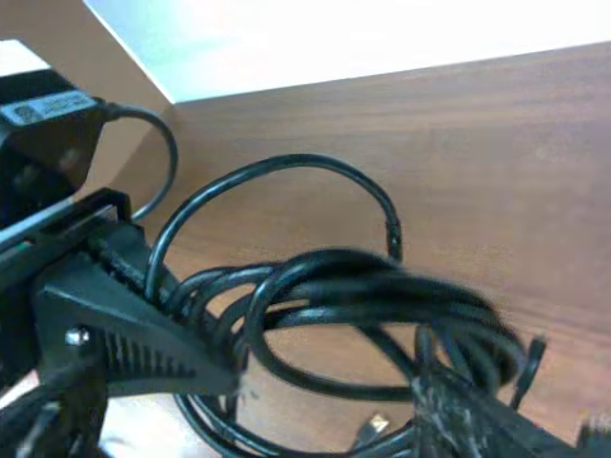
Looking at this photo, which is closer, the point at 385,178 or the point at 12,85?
the point at 12,85

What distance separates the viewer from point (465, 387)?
0.267 feet

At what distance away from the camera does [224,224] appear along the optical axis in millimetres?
696

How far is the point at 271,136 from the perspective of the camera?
0.788 m

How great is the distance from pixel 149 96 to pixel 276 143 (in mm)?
497

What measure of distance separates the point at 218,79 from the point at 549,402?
87.1cm

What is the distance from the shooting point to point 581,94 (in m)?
0.533

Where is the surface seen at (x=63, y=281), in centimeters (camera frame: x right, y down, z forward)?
(-8.7, 1.9, 14.0)

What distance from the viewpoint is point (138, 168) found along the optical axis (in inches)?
38.35

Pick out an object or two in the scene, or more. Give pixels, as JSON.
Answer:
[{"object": "cables", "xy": [372, 286]}]

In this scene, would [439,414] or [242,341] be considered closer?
[439,414]

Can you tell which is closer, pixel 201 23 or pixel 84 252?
pixel 84 252

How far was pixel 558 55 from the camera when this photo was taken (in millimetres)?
588

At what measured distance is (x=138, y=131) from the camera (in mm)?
1043

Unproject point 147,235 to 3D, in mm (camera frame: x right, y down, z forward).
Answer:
(-311, 14, 783)

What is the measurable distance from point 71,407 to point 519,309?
0.426m

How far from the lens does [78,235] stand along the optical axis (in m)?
0.160

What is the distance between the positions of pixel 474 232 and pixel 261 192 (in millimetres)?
349
